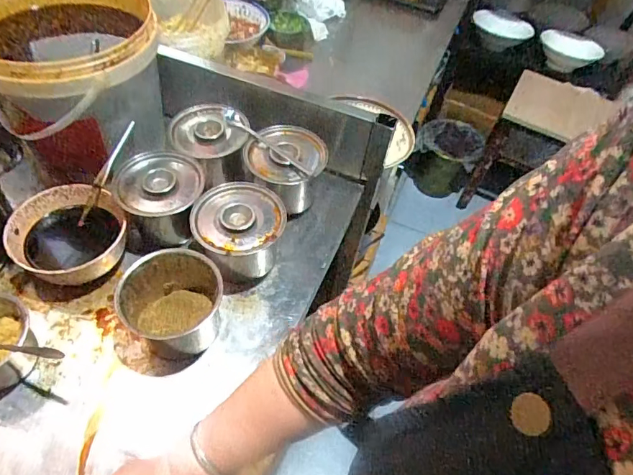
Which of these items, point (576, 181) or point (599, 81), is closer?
point (576, 181)

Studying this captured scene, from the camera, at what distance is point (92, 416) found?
0.48 metres

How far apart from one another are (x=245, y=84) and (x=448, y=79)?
1.26 m

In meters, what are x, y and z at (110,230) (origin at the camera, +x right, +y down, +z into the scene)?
(-0.296, -0.010, 0.637)

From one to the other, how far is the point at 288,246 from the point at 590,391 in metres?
0.52

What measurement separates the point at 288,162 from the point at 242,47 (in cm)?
53.4

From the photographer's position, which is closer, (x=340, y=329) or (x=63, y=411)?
(x=340, y=329)

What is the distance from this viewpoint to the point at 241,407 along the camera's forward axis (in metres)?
0.36

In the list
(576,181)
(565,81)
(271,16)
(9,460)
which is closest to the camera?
(576,181)

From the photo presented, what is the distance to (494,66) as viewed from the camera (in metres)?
1.79

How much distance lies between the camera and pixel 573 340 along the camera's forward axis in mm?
167

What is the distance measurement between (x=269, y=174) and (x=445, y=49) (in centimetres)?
128.2

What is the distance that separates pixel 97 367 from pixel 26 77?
0.35 m

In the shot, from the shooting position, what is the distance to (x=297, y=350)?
1.118 ft

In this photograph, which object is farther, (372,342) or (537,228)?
(372,342)

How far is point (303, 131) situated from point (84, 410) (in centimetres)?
46.8

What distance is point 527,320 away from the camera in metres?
0.18

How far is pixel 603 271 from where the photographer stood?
0.16 meters

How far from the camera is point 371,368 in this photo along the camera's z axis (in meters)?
0.31

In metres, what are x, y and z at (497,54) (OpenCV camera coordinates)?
(0.676, -0.682, 1.732)

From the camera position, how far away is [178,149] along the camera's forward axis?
65.0 cm

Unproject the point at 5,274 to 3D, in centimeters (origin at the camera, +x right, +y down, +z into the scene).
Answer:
(-41.6, 4.9, 58.7)

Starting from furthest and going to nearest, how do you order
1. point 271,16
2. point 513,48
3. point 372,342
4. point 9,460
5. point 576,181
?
point 513,48 > point 271,16 > point 9,460 > point 372,342 > point 576,181
